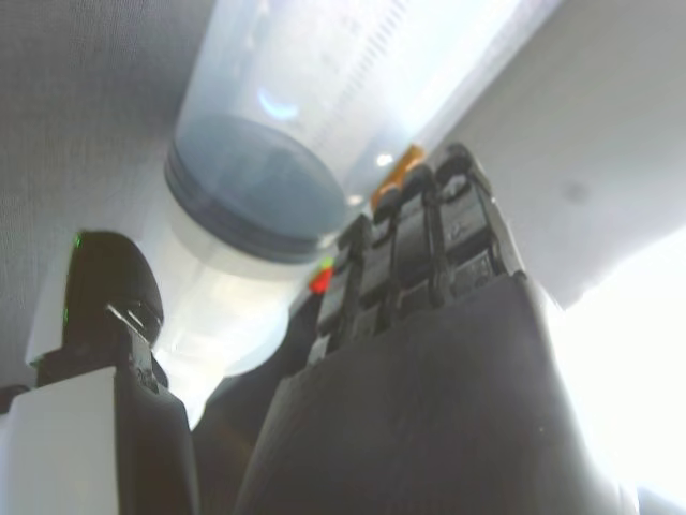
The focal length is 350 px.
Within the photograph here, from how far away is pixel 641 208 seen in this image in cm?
43.2

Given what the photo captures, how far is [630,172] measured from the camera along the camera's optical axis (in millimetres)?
419

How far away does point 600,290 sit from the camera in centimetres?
49.0

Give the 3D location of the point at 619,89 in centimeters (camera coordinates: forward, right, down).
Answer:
(38.5, 28.8, -20.0)

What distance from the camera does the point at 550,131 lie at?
0.428 metres

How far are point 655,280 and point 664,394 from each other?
193 millimetres

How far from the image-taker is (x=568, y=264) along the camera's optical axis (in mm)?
488

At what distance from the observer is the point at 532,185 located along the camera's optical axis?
0.461 metres

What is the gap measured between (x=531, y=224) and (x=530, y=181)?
0.194 ft

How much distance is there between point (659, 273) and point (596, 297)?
81 mm

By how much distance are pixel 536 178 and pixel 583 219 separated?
0.084m

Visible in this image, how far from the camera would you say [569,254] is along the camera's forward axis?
48.2 cm

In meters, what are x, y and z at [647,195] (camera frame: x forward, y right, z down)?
(0.423, 0.351, -0.088)

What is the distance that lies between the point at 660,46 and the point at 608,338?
1.245 ft

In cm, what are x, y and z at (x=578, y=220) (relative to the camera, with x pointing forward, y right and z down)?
(46.1, 28.6, -6.2)

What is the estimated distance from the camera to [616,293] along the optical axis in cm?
48.5

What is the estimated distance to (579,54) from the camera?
380 millimetres

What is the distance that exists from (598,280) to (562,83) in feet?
0.875
